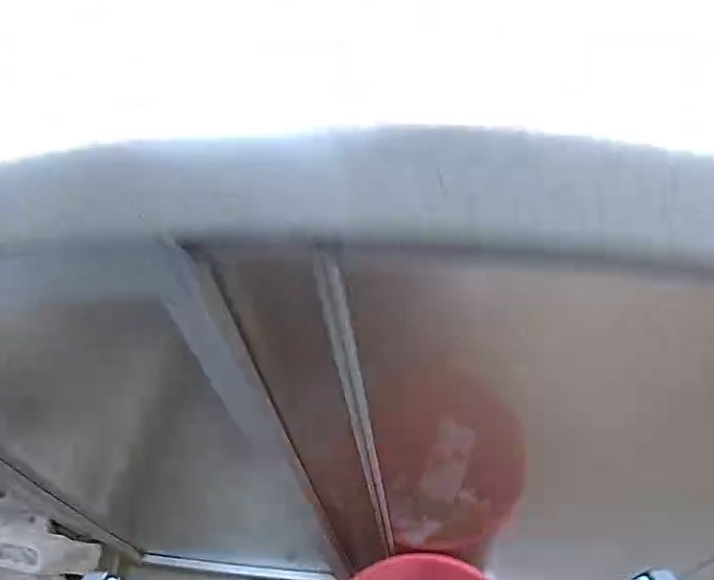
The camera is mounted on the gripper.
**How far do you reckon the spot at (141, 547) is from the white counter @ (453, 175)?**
Roughly 72.2 centimetres

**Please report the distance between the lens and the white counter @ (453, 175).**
Roughly 14.8 centimetres

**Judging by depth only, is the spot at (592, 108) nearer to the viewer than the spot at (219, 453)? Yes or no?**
Yes

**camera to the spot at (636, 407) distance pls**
Roughly 27.4 centimetres

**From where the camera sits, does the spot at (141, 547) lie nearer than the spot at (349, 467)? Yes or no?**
No

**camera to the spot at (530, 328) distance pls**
Roughly 23.0 centimetres

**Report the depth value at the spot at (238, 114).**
Roughly 15.0 centimetres

